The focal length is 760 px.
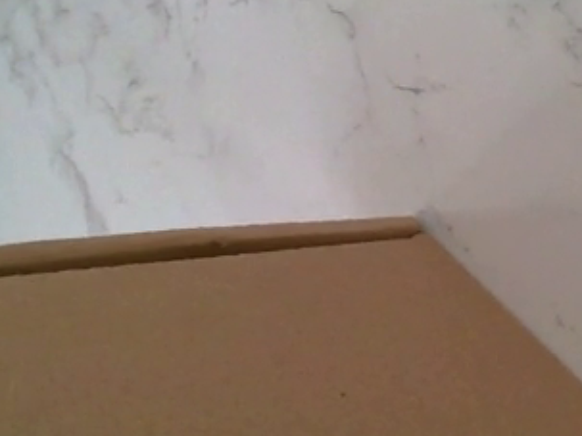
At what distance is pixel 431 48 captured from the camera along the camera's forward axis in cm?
23.5

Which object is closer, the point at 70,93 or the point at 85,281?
the point at 85,281

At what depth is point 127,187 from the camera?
15.98 inches

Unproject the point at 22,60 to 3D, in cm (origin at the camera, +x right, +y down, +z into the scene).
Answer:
(-17.3, -10.2, 51.7)

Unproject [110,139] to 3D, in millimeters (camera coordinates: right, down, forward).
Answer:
(-95, -42, 419)

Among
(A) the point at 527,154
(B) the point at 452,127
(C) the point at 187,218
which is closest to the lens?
(A) the point at 527,154

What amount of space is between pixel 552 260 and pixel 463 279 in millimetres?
29

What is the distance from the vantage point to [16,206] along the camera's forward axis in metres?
0.541

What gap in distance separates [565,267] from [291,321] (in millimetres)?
79

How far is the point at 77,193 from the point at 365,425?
339mm

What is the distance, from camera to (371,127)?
0.847 ft

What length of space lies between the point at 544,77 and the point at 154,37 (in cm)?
22.3

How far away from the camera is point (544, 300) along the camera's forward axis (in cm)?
20.6

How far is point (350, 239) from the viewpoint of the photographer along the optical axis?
0.220m

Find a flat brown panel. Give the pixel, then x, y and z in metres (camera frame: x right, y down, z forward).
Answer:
(248, 423), at (-0.008, 0.039, 0.144)

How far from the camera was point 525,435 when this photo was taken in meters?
0.168

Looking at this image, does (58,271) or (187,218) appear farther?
(187,218)

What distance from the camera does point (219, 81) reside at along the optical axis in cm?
33.1
